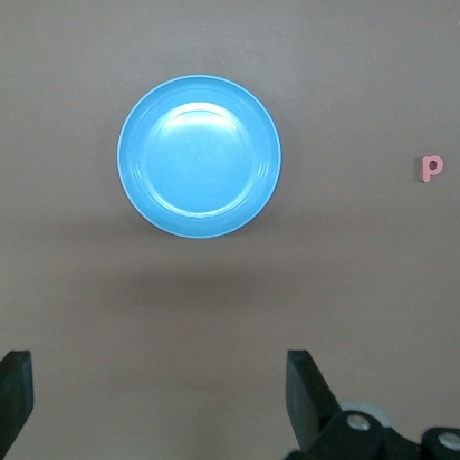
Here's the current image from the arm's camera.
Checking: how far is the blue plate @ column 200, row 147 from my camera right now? Around 53.7 centimetres.
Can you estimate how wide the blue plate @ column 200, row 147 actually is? Around 19.5 centimetres across.
